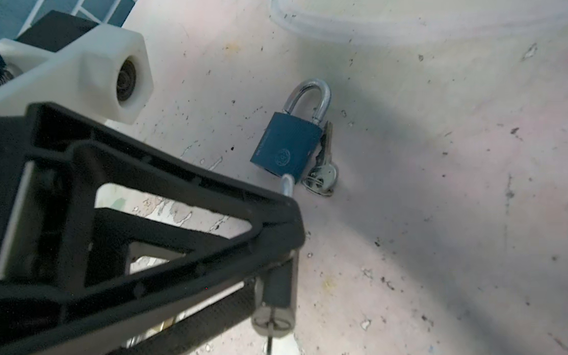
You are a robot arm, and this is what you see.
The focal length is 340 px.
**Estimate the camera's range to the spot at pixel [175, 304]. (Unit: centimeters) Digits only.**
7.8

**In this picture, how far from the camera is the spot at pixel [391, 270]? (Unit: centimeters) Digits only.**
16.2

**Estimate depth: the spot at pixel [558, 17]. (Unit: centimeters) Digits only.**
16.1

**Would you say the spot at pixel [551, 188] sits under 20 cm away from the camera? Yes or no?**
yes

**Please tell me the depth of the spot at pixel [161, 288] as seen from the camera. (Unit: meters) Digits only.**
0.080

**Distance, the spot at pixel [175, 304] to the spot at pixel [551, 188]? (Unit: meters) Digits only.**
0.144

